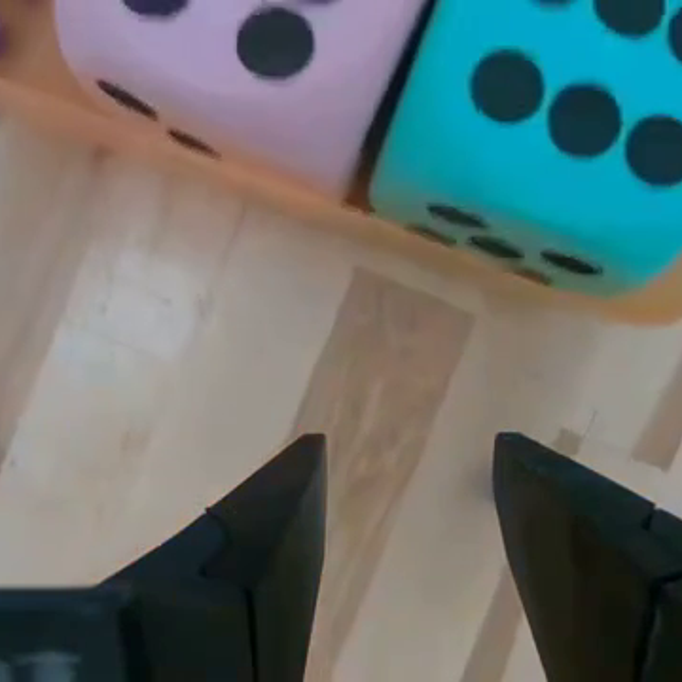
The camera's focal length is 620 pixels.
lateral gap from the gripper to the teal die: 0.038 m to the right.
the teal die vertical alignment error from the gripper's centerline, hand camera: 0.054 m up.
forward distance from the fingertips along the gripper's pointing direction to the teal die: 0.050 m.
